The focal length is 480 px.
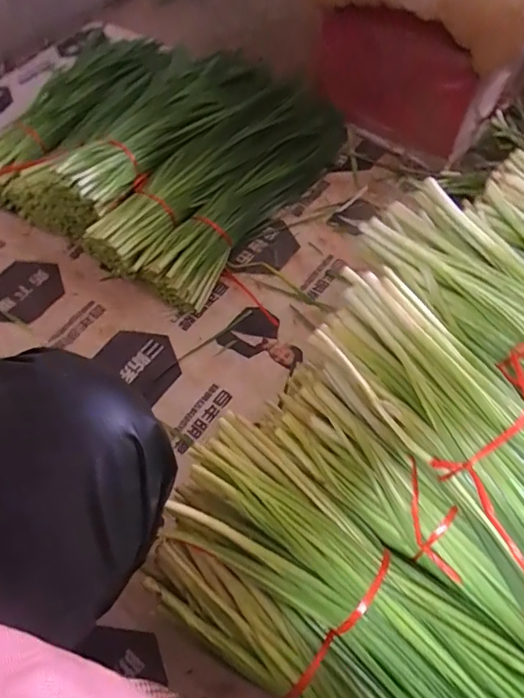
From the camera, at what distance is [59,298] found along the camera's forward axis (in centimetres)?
75.5

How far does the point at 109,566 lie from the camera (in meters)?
0.295

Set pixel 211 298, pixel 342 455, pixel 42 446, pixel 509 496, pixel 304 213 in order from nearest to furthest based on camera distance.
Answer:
pixel 42 446
pixel 509 496
pixel 342 455
pixel 211 298
pixel 304 213

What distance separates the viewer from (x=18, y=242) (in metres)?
0.819

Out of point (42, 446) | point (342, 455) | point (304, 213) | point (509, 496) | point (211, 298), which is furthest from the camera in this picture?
point (304, 213)

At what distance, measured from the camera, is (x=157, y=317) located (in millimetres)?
724

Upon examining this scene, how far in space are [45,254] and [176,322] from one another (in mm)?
294

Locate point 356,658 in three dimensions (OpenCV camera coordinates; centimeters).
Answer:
(6.7, 22.1, 34.4)

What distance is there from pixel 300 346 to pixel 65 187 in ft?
1.300

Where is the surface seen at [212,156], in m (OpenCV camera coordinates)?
(-0.079, -0.309, 0.770)

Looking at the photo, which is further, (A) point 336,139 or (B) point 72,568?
(A) point 336,139

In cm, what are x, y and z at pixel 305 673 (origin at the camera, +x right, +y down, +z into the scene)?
(3.2, 24.0, 35.4)

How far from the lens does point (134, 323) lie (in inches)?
28.54

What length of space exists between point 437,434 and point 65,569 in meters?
0.252

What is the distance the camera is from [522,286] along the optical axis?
38.8 centimetres

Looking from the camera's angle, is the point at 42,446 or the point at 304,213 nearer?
the point at 42,446

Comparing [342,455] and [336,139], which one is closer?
[342,455]

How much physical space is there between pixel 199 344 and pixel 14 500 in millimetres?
442

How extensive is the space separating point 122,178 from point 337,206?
0.365m

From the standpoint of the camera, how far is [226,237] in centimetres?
75.5

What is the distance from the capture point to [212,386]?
2.162 ft

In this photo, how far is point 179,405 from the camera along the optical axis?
2.114 feet

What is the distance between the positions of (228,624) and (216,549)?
0.220 ft
